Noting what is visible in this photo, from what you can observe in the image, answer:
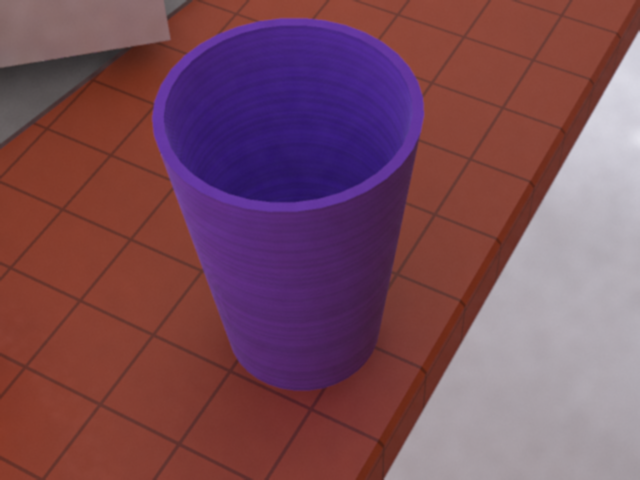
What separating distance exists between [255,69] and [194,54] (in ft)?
0.07

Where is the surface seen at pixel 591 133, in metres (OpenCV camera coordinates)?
(0.374, -0.147, 1.612)

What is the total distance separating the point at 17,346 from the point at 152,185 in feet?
0.26

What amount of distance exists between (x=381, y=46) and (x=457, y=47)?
15.6 centimetres

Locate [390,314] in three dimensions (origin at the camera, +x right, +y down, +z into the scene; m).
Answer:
(0.024, 0.025, 0.393)

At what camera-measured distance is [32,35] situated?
0.45 metres

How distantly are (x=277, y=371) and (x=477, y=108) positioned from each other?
14.6cm

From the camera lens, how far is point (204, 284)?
1.323ft

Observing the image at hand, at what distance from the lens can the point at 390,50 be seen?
32.4 centimetres

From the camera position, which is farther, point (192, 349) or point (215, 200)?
point (192, 349)

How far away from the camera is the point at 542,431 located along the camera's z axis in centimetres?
132.6

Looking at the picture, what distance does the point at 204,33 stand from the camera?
0.48 meters

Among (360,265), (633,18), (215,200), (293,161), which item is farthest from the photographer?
(633,18)

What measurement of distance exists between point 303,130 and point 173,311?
8.2 centimetres

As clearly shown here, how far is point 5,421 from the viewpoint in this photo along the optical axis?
372mm

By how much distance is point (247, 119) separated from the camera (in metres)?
0.35

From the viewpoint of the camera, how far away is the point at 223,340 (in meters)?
0.39

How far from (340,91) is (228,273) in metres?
0.07

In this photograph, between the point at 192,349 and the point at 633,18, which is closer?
the point at 192,349

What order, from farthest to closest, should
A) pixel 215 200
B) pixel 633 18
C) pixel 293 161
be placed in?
pixel 633 18
pixel 293 161
pixel 215 200

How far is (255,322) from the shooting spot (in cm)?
34.3

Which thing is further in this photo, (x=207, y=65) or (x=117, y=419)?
(x=117, y=419)

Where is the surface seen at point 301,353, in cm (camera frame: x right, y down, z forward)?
(-0.6, 3.4, 35.4)
